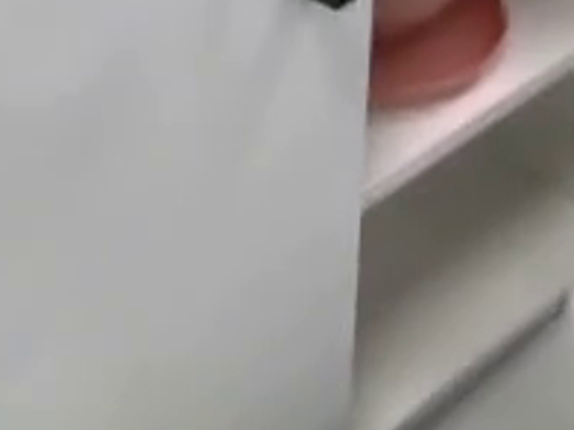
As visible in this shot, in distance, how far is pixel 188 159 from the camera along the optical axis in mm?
375

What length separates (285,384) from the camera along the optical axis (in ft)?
1.792

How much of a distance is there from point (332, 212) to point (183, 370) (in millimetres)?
107

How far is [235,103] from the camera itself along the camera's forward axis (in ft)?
1.240

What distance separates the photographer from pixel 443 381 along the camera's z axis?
0.791 metres

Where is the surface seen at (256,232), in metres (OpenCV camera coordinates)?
(-0.015, 0.008, 0.441)

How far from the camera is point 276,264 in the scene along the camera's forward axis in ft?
1.541

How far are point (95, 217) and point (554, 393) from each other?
67.7 centimetres

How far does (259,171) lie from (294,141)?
2.1cm

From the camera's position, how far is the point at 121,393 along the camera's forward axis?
43.0 cm

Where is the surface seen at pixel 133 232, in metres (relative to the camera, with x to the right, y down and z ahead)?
(-0.061, 0.007, 0.376)

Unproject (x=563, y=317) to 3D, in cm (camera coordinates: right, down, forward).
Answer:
(27.6, 10.2, 98.7)

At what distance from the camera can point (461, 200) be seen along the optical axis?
0.915 meters

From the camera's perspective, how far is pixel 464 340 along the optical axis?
0.819m

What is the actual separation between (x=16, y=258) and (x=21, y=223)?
0.015 metres

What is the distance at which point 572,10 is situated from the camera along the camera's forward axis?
0.665 metres

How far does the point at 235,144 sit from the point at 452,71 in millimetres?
244
